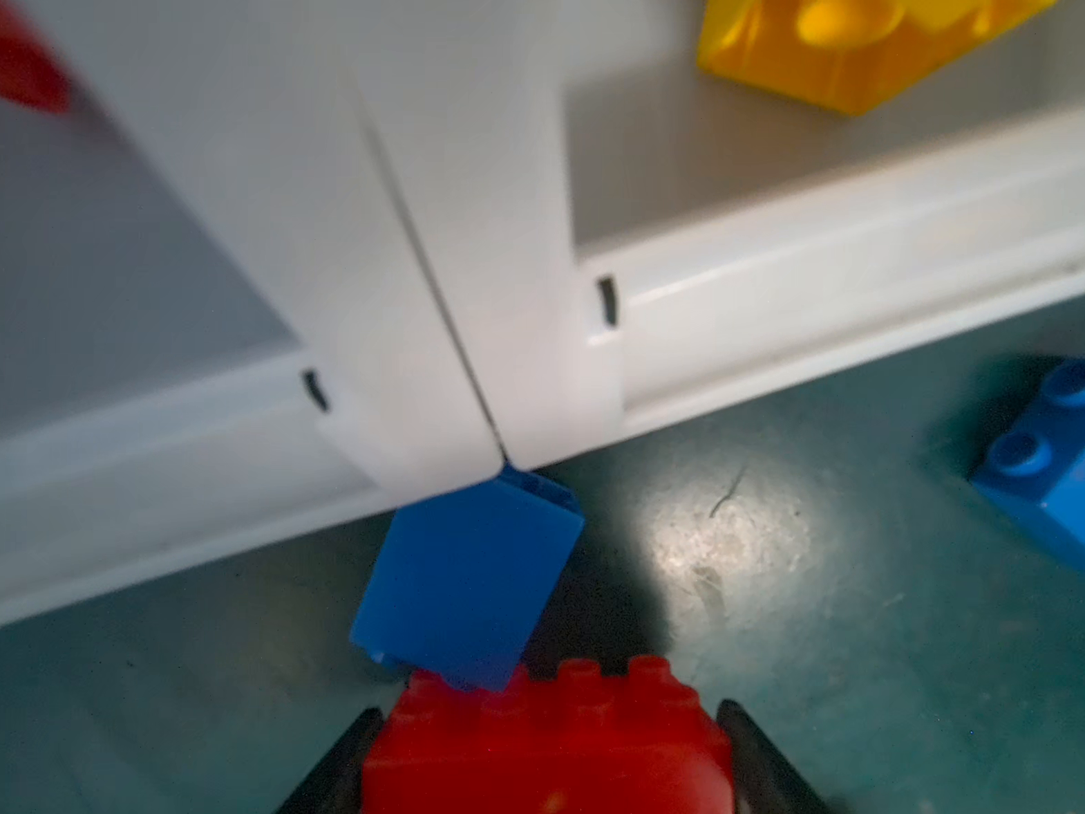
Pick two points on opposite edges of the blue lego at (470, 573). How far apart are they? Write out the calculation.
Real size ≈ 3.1 cm
Opposite edges: (387, 534), (543, 608)
Apparent size = √((543 - 387)² + (608 - 534)²) = 173 px
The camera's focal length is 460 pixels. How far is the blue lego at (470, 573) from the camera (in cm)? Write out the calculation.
Depth = focal length · real size / apparent size = 460 · 3.1 / 173 = 8.2 cm
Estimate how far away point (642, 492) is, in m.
0.101
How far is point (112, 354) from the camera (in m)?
0.084
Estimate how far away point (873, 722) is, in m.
0.122
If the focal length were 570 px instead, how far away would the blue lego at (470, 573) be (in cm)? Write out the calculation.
Depth = focal length · real size / apparent size = 570 · 3.1 / 173 = 10.2 cm
